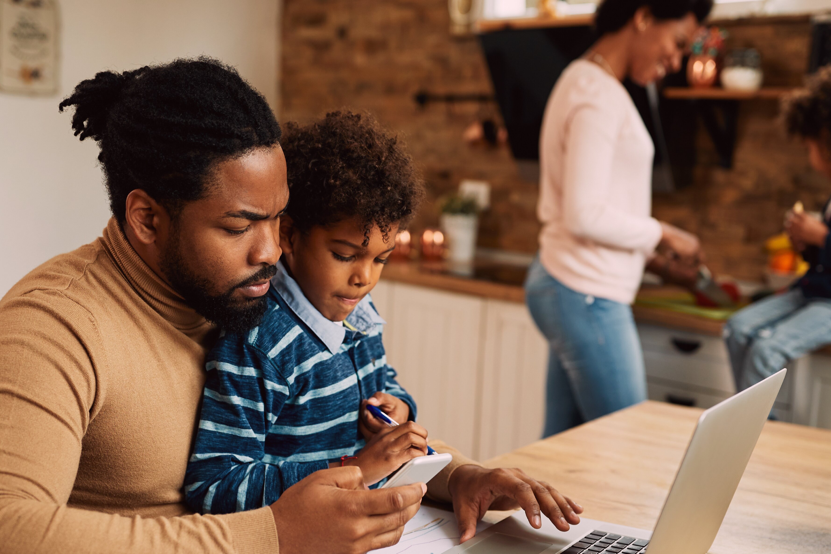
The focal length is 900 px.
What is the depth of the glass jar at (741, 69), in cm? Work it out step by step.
Edges: (741, 48), (741, 90)
Physical span ≈ 12.4 cm
Apparent span = 90 - 48 = 42 px
Distance = focal length · physical span / apparent span = 900 · 12.4 / 42 = 265.7 cm
